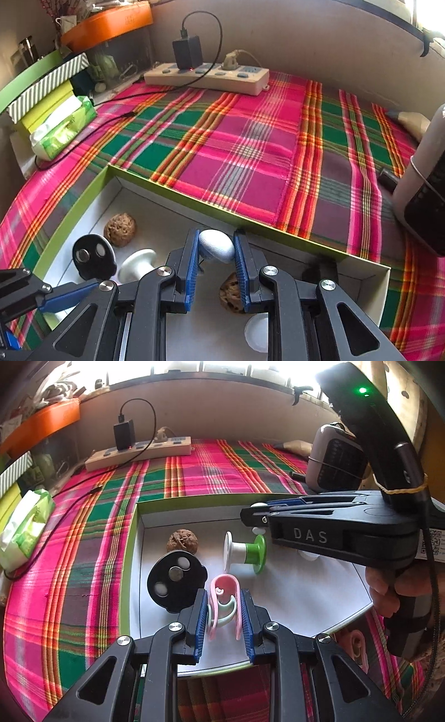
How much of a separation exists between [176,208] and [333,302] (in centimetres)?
12.6

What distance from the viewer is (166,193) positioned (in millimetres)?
136

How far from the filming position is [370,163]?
18.2 centimetres

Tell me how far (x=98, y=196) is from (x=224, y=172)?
122 millimetres

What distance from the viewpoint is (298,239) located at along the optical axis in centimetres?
10.3

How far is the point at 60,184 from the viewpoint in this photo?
0.642 ft

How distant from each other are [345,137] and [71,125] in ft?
1.397

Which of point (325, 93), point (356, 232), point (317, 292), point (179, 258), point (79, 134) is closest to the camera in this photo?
point (317, 292)

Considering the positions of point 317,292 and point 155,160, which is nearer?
point 317,292

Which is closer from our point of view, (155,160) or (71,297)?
(71,297)

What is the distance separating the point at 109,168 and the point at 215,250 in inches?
4.88

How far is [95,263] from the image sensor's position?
11.2cm

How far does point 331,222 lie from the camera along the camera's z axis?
0.467ft

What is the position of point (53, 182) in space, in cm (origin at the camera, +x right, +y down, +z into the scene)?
(-24.7, 0.1, 20.0)

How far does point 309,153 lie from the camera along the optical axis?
193mm

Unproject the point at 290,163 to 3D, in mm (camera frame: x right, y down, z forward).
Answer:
(68, -17, 185)

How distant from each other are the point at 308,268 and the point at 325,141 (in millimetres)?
159

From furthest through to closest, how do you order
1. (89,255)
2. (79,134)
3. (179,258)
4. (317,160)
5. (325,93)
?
(325,93) > (79,134) > (317,160) > (89,255) > (179,258)

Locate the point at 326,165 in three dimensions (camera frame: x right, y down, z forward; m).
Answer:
(0.110, -0.017, 0.181)

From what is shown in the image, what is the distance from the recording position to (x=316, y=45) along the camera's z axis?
11.25 inches

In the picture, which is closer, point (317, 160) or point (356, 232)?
point (356, 232)

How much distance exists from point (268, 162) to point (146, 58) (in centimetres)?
48.7

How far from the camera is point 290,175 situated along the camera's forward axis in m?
0.176
